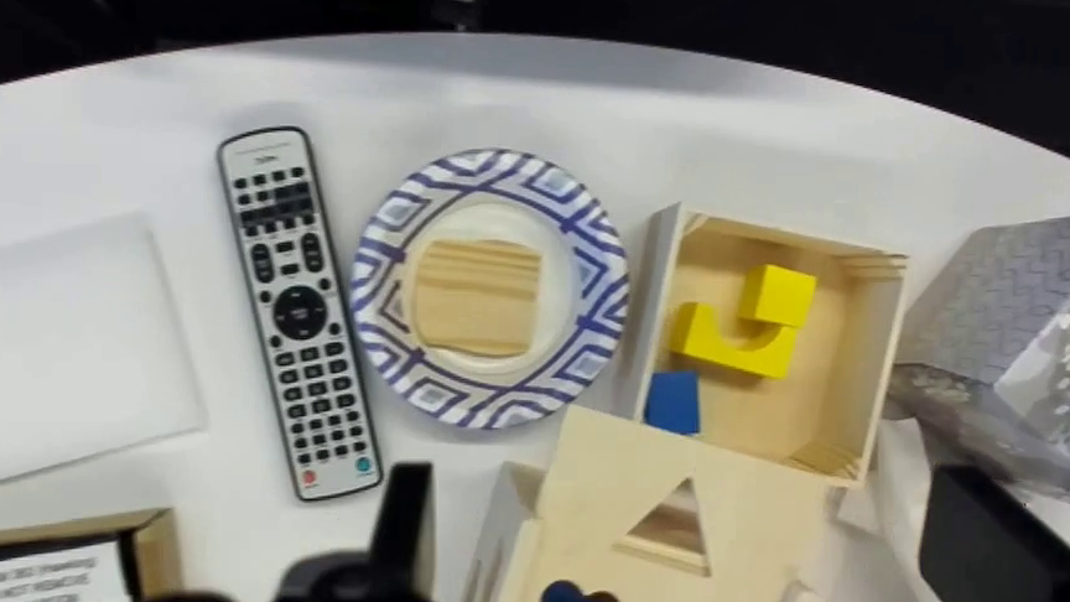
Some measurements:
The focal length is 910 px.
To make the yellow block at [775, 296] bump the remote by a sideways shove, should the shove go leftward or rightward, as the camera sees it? Leftward
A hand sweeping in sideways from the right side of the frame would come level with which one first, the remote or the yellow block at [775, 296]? The yellow block
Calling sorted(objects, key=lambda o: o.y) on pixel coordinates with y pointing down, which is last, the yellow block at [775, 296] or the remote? The yellow block
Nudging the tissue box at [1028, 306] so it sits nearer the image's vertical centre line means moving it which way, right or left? Left
